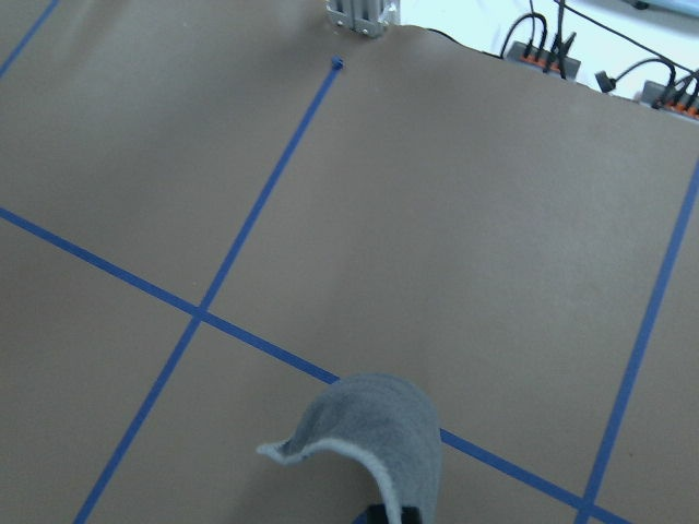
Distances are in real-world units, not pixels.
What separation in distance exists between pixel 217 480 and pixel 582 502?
1.049ft

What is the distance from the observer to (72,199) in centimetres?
57.0

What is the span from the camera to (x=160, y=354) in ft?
1.65

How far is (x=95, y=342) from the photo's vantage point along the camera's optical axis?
514 millimetres

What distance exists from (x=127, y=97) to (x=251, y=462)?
44.5cm

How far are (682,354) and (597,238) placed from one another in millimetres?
128

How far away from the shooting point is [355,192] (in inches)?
21.22

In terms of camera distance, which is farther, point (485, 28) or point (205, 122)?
point (485, 28)

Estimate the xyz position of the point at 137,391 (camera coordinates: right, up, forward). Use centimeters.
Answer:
(-20.9, -12.8, 49.4)

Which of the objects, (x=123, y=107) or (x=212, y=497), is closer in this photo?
(x=212, y=497)

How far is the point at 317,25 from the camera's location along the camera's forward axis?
61.3 cm

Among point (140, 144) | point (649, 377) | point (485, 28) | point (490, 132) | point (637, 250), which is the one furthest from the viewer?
point (485, 28)

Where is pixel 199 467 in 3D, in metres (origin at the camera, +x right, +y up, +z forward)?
(-0.140, -0.191, 0.465)

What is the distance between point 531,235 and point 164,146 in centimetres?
41.5

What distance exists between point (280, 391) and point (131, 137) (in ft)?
1.14

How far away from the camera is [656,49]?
0.65 metres

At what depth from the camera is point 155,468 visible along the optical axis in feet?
1.54

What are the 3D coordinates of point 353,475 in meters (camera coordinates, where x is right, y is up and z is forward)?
(0.002, -0.192, 0.451)

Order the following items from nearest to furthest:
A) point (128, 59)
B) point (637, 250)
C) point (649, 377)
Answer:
point (649, 377) < point (637, 250) < point (128, 59)

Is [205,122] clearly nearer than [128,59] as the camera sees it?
Yes

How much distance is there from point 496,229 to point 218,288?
0.949 ft

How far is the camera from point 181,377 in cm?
49.4

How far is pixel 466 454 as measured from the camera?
44.8 cm
